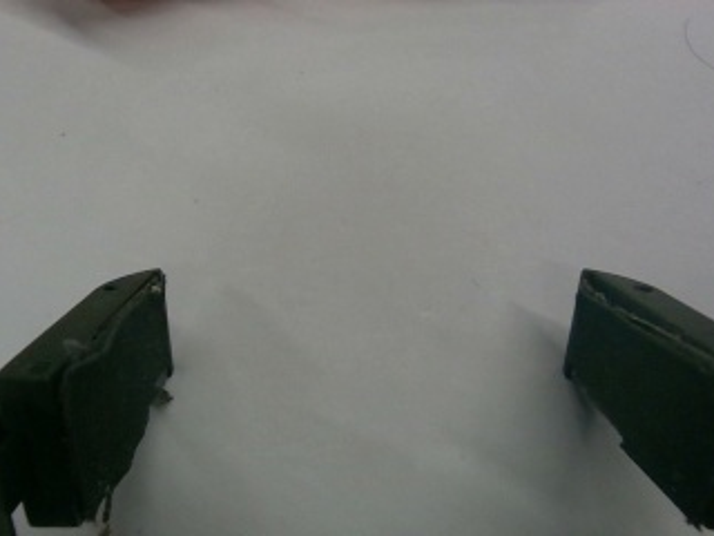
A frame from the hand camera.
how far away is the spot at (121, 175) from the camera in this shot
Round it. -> 12 cm.
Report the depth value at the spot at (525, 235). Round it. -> 12 cm.
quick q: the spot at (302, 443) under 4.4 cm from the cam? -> No.
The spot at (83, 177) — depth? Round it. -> 12 cm.
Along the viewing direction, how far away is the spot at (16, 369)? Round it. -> 6 cm.
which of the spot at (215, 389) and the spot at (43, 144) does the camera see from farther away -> The spot at (43, 144).
